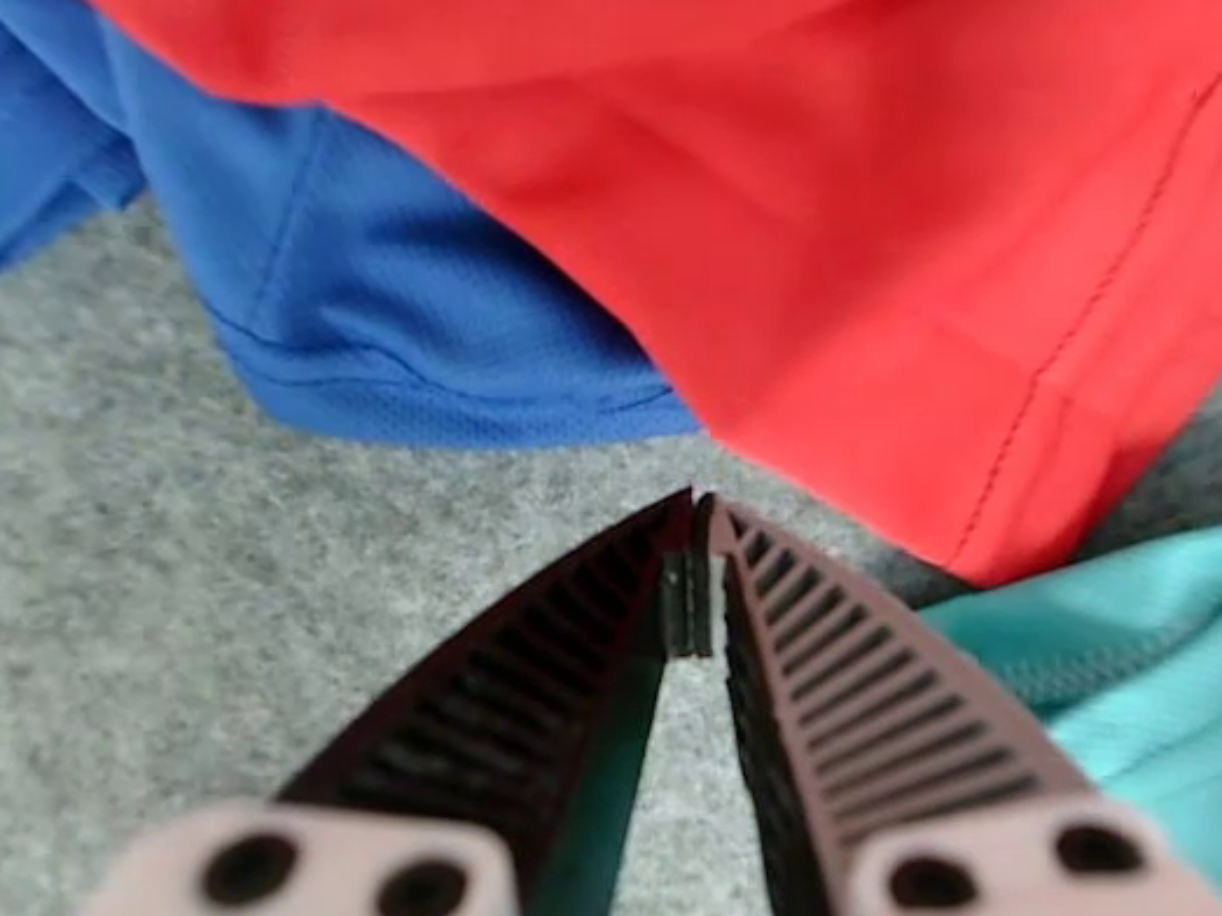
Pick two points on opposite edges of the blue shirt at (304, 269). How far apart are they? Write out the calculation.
Real size ≈ 3.7 cm
Endpoints: (243, 381), (376, 139)
Apparent size = √((376 - 243)² + (381 - 139)²) = 276 px
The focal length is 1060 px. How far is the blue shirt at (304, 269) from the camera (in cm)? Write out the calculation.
Depth = focal length × real size / apparent size = 1060 × 3.7 / 276 = 14.2 cm
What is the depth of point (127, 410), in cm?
14.8
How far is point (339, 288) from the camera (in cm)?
13.6
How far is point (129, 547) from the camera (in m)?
0.154
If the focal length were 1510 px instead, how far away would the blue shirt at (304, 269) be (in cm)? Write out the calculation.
Depth = focal length × real size / apparent size = 1510 × 3.7 / 276 = 20.2 cm
